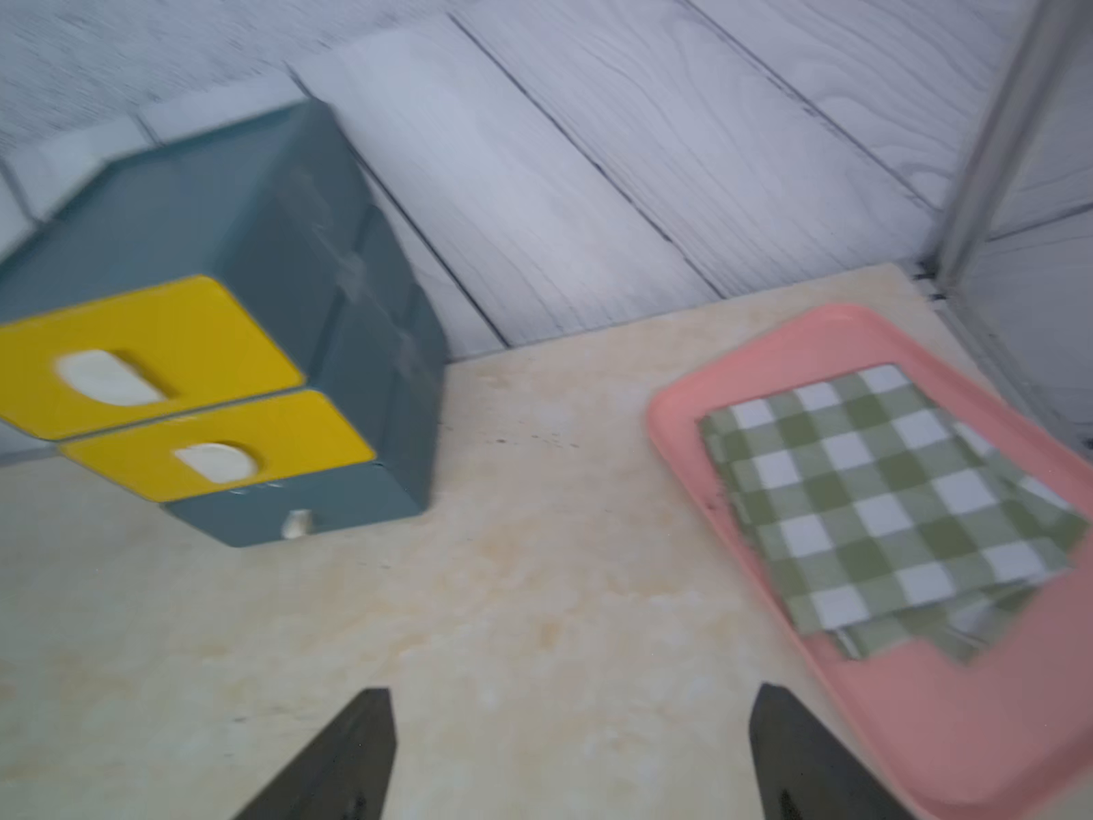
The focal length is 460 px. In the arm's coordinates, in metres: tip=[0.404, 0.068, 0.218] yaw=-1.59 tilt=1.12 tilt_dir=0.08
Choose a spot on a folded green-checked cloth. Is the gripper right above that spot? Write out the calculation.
Folded green-checked cloth: at (880, 497)
Spot straight below the gripper: (653, 759)
Error right in the image: about 0.160 m
Error up in the image: about 0.129 m
Image right, in the arm's axes = (cos(yaw), sin(yaw)) = (cos(-1.59), sin(-1.59)) = (-0.019, -1.000)
Image up, in the arm's axes = (-sin(yaw), cos(yaw)) = (1.000, -0.019)
Move = error right * image right + error up * image up = 0.160 * (-0.019, -1.000) + 0.129 * (1.000, -0.019) = (0.126, -0.162) m
Target = tip + move = (0.404, 0.068) + (0.126, -0.162) = (0.530, -0.094) m
Distance to move = sqrt(0.126^2 + (-0.162)^2) = 0.205 m
Lined up (within 0.02 m)? 0.205 >= 0.02, so no
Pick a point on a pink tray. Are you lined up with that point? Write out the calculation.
Pink tray: at (1065, 709)
Spot straight below the gripper: (653, 759)
Error right in the image: about 0.207 m
Error up in the image: about 0.018 m
Image right, in the arm's axes = (cos(yaw), sin(yaw)) = (cos(-1.59), sin(-1.59)) = (-0.019, -1.000)
Image up, in the arm's axes = (-sin(yaw), cos(yaw)) = (1.000, -0.019)
Move = error right * image right + error up * image up = 0.207 * (-0.019, -1.000) + 0.018 * (1.000, -0.019) = (0.014, -0.207) m
Target = tip + move = (0.404, 0.068) + (0.014, -0.207) = (0.418, -0.139) m
Distance to move = sqrt(0.014^2 + (-0.207)^2) = 0.207 m
Lined up (within 0.02 m)? 0.207 >= 0.02, so no
